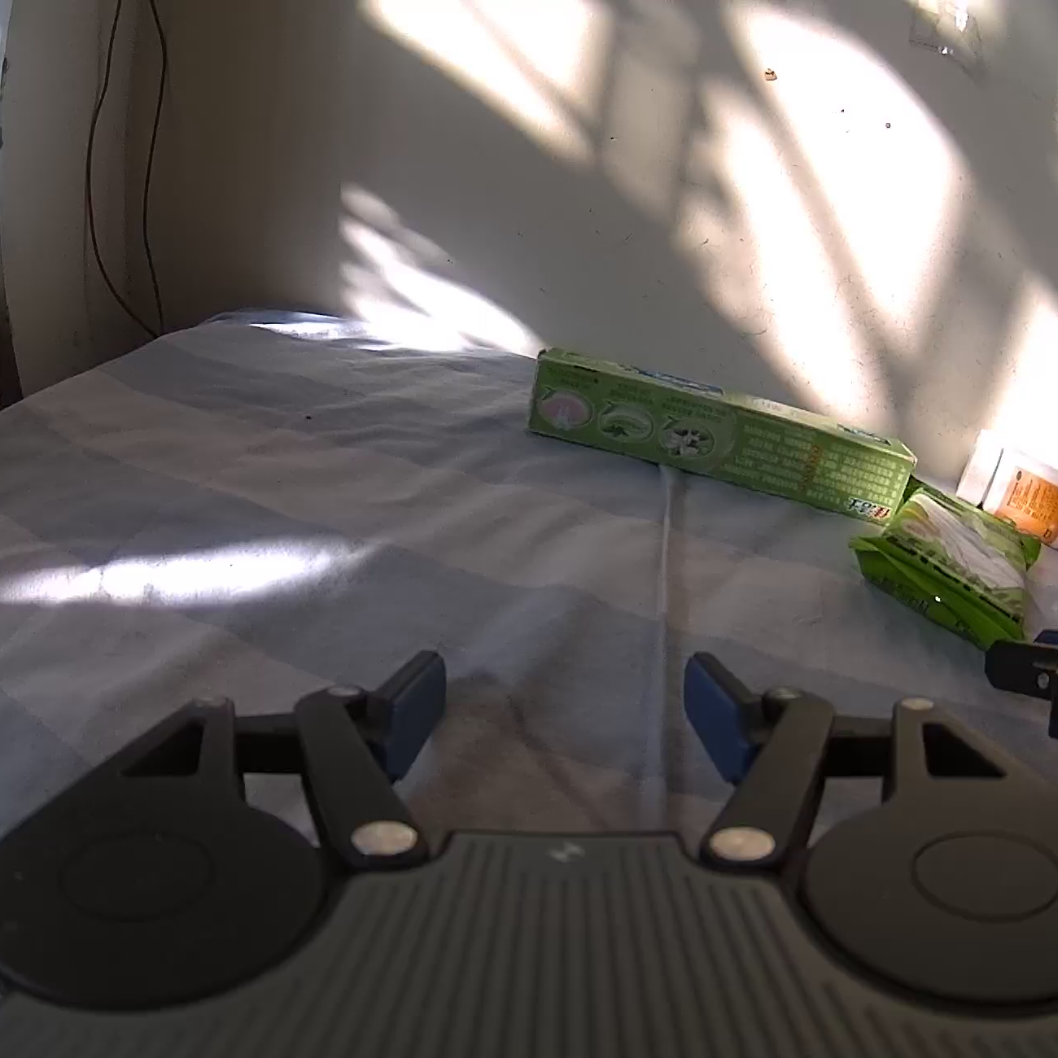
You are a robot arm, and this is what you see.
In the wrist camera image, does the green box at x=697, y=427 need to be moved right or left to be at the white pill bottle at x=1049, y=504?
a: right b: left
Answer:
a
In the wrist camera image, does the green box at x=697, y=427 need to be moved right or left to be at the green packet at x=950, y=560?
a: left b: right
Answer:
b
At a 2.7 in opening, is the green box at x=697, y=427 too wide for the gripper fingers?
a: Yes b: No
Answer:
b
